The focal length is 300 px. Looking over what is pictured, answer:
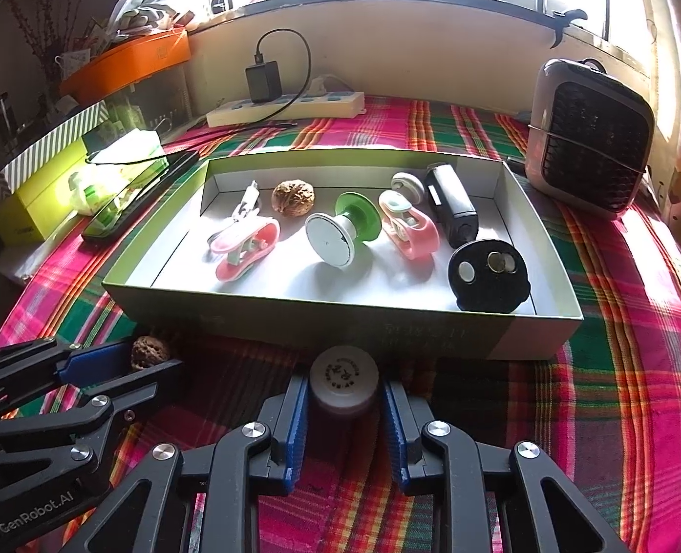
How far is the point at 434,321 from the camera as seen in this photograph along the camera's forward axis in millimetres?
108

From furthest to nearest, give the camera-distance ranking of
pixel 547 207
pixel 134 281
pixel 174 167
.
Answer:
1. pixel 174 167
2. pixel 547 207
3. pixel 134 281

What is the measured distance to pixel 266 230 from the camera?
0.602 feet

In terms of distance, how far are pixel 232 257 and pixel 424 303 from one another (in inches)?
4.33

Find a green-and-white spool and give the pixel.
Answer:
(341, 235)

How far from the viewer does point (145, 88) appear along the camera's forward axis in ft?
1.240

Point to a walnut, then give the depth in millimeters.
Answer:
[292,196], 198 millimeters

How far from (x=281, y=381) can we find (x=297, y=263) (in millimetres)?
74

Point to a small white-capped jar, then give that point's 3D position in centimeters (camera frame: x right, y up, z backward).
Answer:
(343, 379), at (0.1, -3.9, -10.8)

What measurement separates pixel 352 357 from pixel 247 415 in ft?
0.181

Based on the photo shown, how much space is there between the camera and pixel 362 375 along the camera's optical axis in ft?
0.359

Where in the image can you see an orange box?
(129, 62)

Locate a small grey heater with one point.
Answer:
(588,137)

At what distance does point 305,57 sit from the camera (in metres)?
0.438

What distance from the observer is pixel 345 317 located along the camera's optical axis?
11.5 cm

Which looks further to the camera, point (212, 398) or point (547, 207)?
point (547, 207)

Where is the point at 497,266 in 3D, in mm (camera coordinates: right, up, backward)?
(79, 6, -138)

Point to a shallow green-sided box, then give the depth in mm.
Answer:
[529, 333], 106 mm

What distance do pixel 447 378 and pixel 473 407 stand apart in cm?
1.9

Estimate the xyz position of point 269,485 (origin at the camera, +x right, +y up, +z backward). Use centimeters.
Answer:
(-1.9, -5.3, -6.2)

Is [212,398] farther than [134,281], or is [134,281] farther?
[134,281]

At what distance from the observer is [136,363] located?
115 millimetres

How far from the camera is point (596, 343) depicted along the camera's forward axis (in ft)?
0.407
